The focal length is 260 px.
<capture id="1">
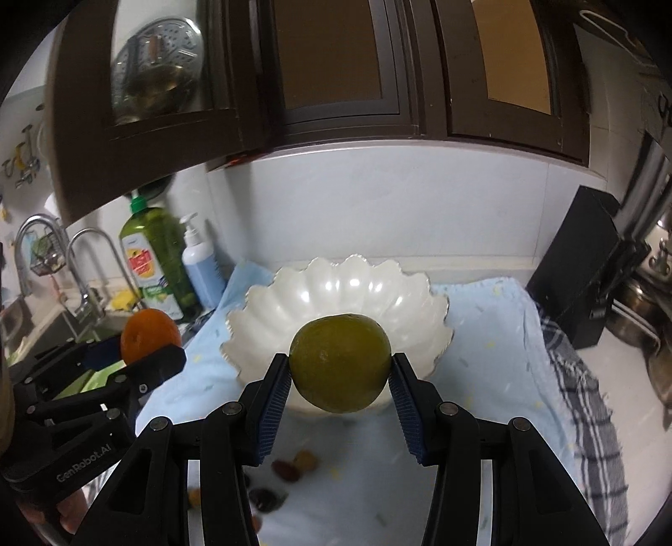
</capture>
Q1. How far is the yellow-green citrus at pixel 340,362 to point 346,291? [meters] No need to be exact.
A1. 0.32 m.

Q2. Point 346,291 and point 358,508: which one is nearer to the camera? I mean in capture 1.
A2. Point 358,508.

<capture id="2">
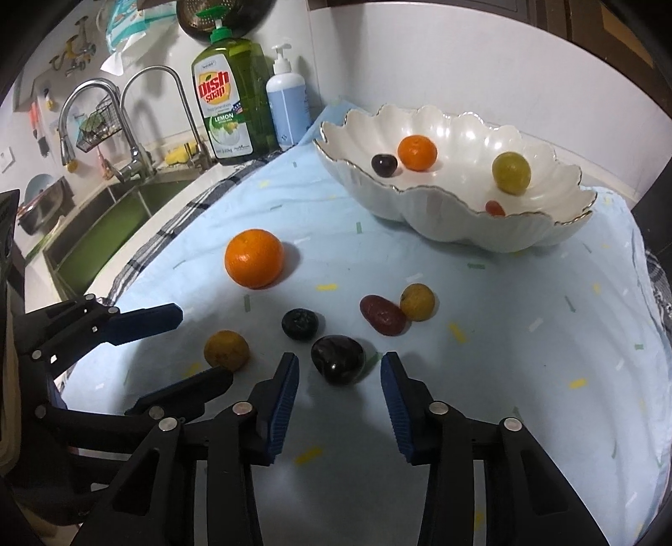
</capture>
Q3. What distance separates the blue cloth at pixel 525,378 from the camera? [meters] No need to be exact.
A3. 0.12 m.

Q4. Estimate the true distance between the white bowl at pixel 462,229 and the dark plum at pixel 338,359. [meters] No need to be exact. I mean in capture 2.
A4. 0.11 m.

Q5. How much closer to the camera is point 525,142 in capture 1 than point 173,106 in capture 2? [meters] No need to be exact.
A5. 0.08 m.

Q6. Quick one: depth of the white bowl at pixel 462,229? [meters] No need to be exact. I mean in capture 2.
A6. 0.15 m.

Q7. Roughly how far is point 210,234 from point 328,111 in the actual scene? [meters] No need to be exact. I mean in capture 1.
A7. 0.33 m.

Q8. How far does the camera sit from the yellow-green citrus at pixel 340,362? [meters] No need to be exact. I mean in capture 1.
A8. 0.10 m.

